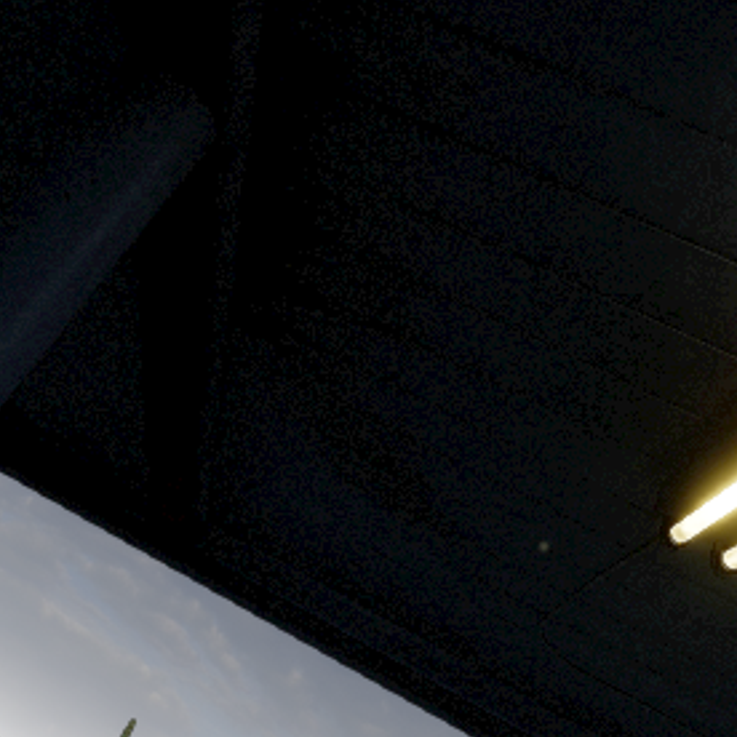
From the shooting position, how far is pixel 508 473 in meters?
3.52

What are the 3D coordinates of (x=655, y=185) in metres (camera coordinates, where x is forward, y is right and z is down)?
(2.06, 0.69, -0.46)

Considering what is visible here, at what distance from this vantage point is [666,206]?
210 cm

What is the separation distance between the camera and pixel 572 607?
14.0 feet

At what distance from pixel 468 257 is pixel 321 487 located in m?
2.13

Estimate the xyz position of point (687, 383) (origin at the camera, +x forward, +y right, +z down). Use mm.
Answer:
(2628, 931, 13)

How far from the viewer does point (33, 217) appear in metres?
1.83

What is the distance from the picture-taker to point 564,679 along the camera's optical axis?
5.06 m

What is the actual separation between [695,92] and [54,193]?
4.73 ft

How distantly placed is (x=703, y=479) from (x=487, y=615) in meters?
2.26

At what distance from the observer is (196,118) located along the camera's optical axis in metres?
2.11

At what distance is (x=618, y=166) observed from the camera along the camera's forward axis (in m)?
2.06

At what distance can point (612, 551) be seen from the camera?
12.0ft

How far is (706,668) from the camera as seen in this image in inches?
164

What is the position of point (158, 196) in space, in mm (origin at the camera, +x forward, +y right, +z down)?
(2060, -525, -437)

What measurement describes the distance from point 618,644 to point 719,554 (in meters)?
1.57
